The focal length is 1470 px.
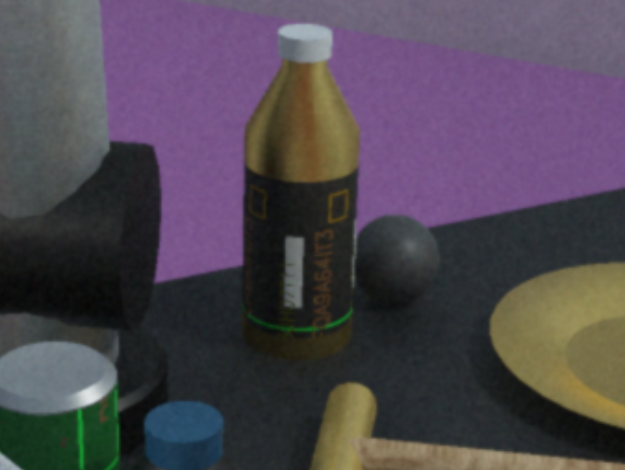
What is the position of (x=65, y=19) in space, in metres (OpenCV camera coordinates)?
(-0.113, -0.098, 0.670)

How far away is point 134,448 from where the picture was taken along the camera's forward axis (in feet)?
2.538

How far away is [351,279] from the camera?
87.4cm

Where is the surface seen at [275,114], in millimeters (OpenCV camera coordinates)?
(-21, -67, 821)

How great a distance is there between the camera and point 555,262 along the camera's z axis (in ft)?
3.291

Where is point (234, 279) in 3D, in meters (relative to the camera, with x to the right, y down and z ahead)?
(-0.051, 0.029, 0.965)

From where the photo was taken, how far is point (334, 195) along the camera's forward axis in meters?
0.833

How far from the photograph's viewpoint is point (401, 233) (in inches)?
35.91

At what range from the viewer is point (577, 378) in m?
0.854

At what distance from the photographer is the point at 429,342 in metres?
0.895

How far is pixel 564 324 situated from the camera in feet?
2.977

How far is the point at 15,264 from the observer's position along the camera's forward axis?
719mm
